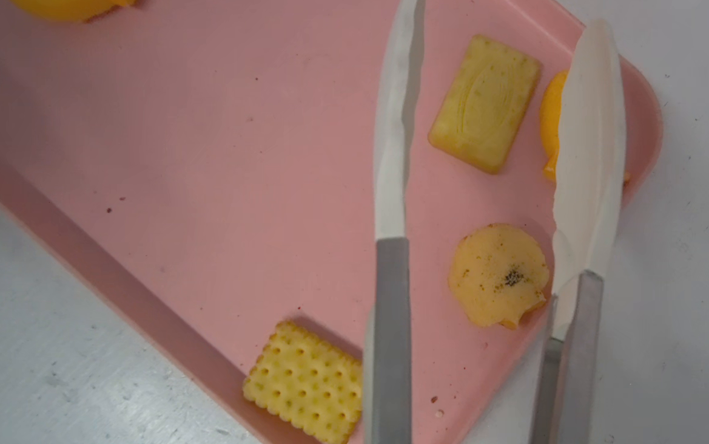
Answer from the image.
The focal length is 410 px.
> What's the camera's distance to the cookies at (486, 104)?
188 mm.
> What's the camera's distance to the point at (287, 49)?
218 mm.
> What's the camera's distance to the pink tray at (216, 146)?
208 mm.
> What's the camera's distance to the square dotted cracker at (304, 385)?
166 mm.
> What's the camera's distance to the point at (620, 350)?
162 mm.
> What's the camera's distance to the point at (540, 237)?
178 mm.
